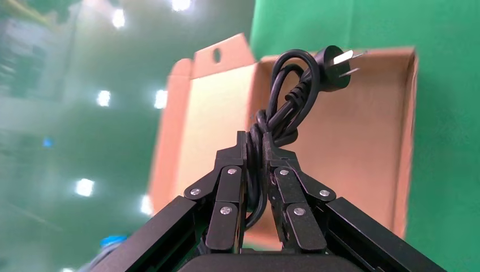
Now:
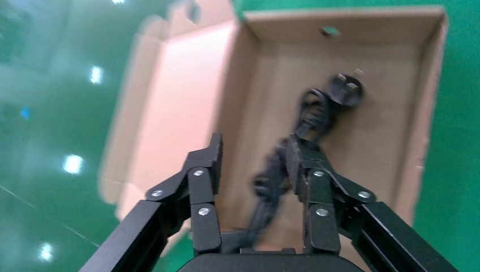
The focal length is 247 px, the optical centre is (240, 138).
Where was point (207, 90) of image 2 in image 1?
[235, 118]
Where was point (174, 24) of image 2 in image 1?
[201, 65]
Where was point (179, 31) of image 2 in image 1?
[206, 71]
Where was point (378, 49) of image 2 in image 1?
[371, 78]
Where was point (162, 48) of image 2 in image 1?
[192, 85]
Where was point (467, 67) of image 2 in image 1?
[440, 88]
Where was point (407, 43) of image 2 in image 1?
[393, 73]
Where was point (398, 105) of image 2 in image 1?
[391, 121]
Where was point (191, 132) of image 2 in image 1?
hidden
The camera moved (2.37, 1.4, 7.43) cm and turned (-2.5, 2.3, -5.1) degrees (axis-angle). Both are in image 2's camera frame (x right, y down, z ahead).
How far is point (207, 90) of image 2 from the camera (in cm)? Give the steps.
Same point in image 1: (235, 118)
Lens distortion: small
Without the rotation = (235, 118) rotated by (2.5, -2.3, 5.1) degrees = (227, 106)
Parallax in x = 227 - 207 = 20 px
Pixels from centre = 227 - 240 = -13 px
Depth = (focal length · move right - pixels from centre · move ahead) / parallax = (247 · 2.37 - (-13) · 7.43) / 20 = (585.39 - (-96.59)) / 20 = 681.98 / 20 = 34.1 cm
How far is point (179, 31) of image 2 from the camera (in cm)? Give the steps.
Same point in image 1: (206, 71)
Lens distortion: small
Without the rotation = (206, 71) rotated by (2.5, -2.3, 5.1) degrees = (202, 56)
Parallax in y = 56 - 31 = 25 px
Pixels from centre = 56 - 138 = -82 px
Depth = (focal length · move down - pixels from centre · move ahead) / parallax = (247 · 1.4 - (-82) · 7.43) / 25 = (345.8 - (-609.26)) / 25 = 955.06 / 25 = 38.2 cm
